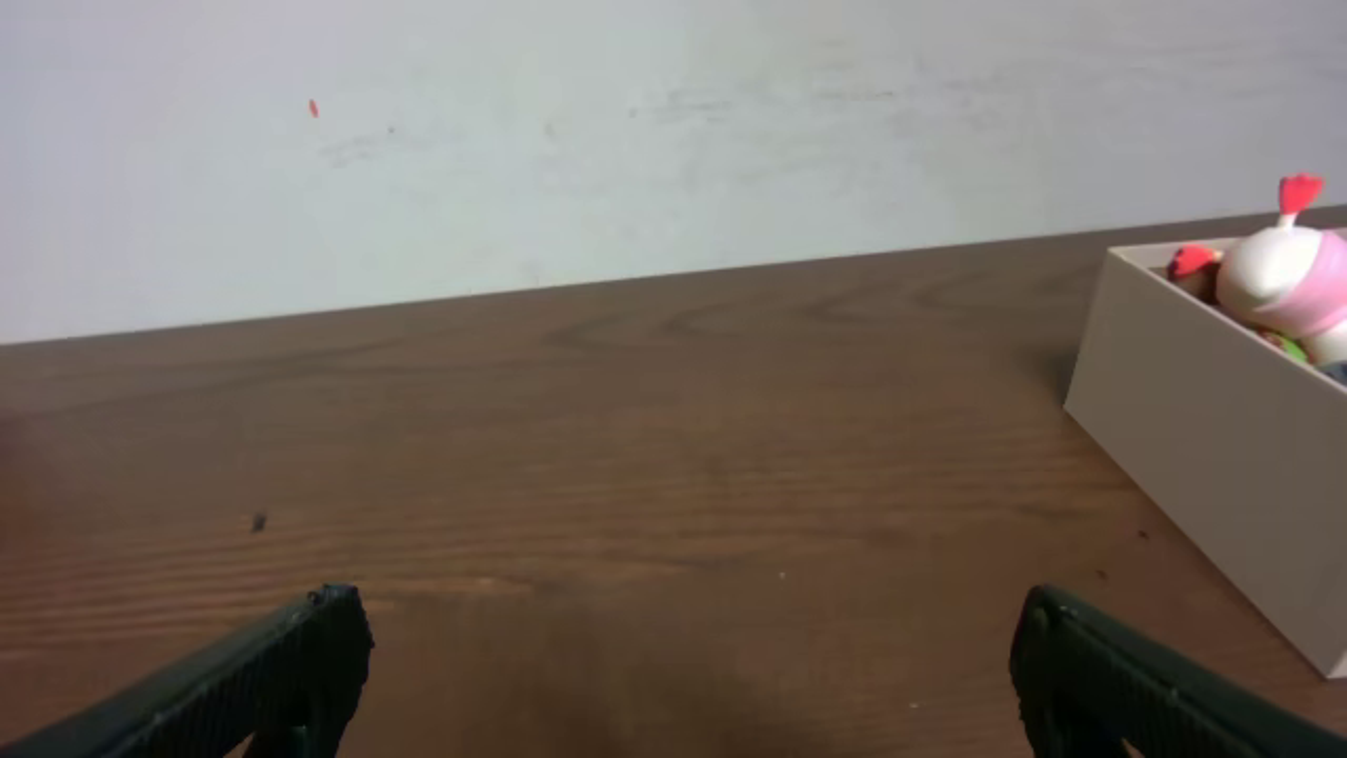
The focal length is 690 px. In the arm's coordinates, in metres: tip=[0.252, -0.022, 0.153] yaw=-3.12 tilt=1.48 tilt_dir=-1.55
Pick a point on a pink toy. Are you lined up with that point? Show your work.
Pink toy: pixel (1284, 270)
Spot straight below the gripper: below the picture
Error right in the picture ≈ 0.283 m
Error up in the picture ≈ 0.236 m
Picture right, in the arm's axes = (cos(yaw), sin(yaw)) = (cos(-3.12), sin(-3.12)) = (-1.000, -0.022)
Picture up, in the arm's axes = (-sin(yaw), cos(yaw)) = (0.022, -1.000)
Move = error right * picture right + error up * picture up = 0.283 * (-1.000, -0.022) + 0.236 * (0.022, -1.000) = (-0.278, -0.242) m
Target = tip + move = (0.252, -0.022) + (-0.278, -0.242) = (-0.026, -0.264) m
Length of the move = sqrt((-0.278)^2 + (-0.242)^2) = 0.369 m
Lined up (within 0.02 m)? 0.369 >= 0.02, so no
